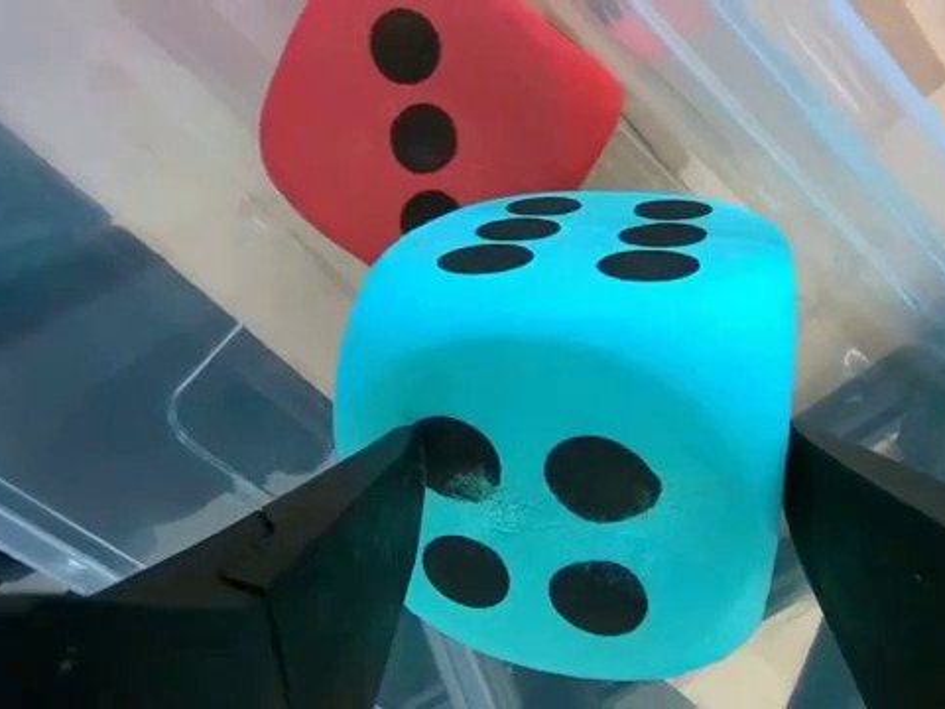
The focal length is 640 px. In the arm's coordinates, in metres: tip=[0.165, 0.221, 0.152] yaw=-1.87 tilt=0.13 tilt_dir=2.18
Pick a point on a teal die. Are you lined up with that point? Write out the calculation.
Teal die: pixel (567, 426)
Spot straight below the gripper: (616, 460)
Offset right in the picture ~ -0.007 m
Offset up in the picture ~ 0.010 m
Picture right, in the arm's axes = (cos(yaw), sin(yaw)) = (cos(-1.87), sin(-1.87)) = (-0.295, -0.956)
Picture up, in the arm's axes = (-sin(yaw), cos(yaw)) = (0.956, -0.295)
Move = offset right * picture right + offset up * picture up = -0.007 * (-0.295, -0.956) + 0.010 * (0.956, -0.295) = (0.012, 0.004) m
Target = tip + move = (0.165, 0.221) + (0.012, 0.004) = (0.177, 0.225) m
Distance to move = sqrt(0.012**2 + 0.004**2) = 0.013 m
Lined up (within 0.02 m)? 0.013 < 0.02, so yes
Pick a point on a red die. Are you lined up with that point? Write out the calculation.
Red die: pixel (438, 128)
Spot straight below the gripper: (616, 460)
Offset right in the picture ~ -0.047 m
Offset up in the picture ~ 0.042 m
Picture right, in the arm's axes = (cos(yaw), sin(yaw)) = (cos(-1.87), sin(-1.87)) = (-0.295, -0.956)
Picture up, in the arm's axes = (-sin(yaw), cos(yaw)) = (0.956, -0.295)
Move = offset right * picture right + offset up * picture up = -0.047 * (-0.295, -0.956) + 0.042 * (0.956, -0.295) = (0.054, 0.033) m
Target = tip + move = (0.165, 0.221) + (0.054, 0.033) = (0.219, 0.254) m
Distance to move = sqrt(0.054**2 + 0.033**2) = 0.063 m
Lined up (within 0.02 m)? 0.063 >= 0.02, so no
